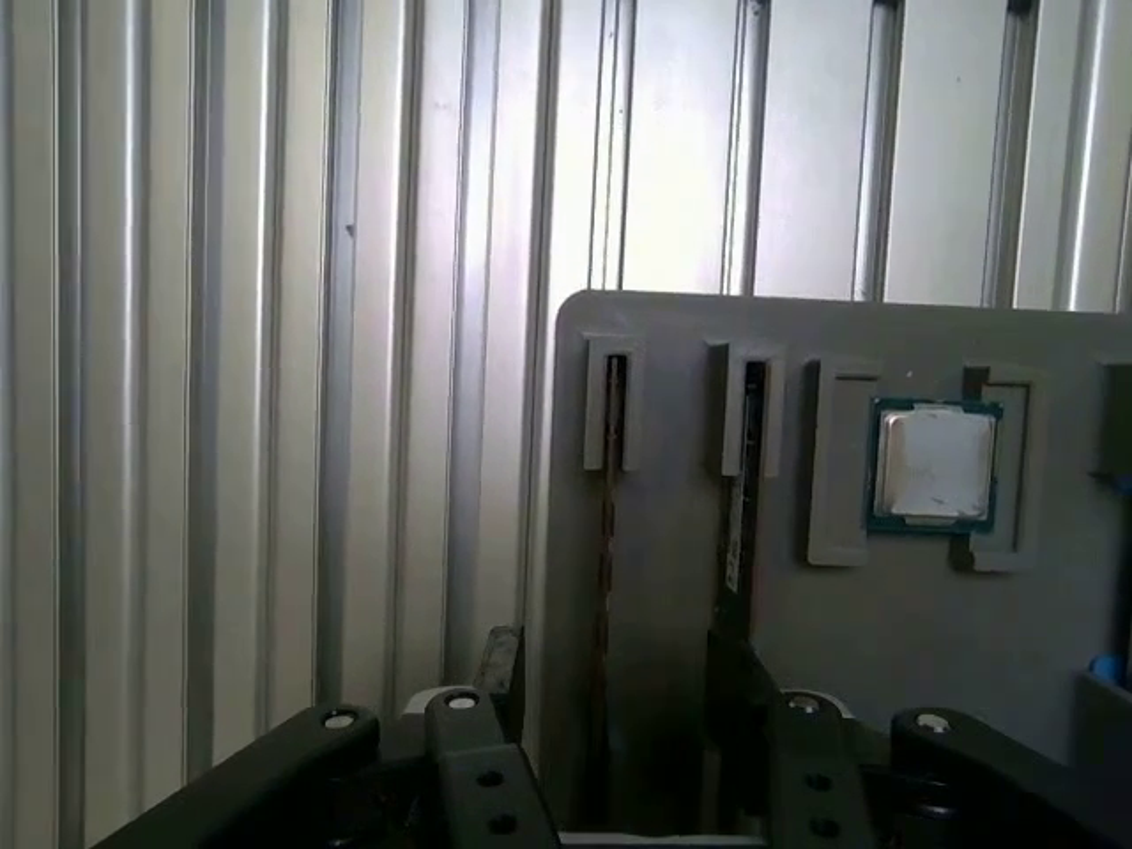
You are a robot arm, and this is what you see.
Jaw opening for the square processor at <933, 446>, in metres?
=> Maybe 0.034 m.
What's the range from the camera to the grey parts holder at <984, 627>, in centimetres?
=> Looks like 20.6 cm.
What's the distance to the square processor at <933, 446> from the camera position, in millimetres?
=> It's about 191 mm away.
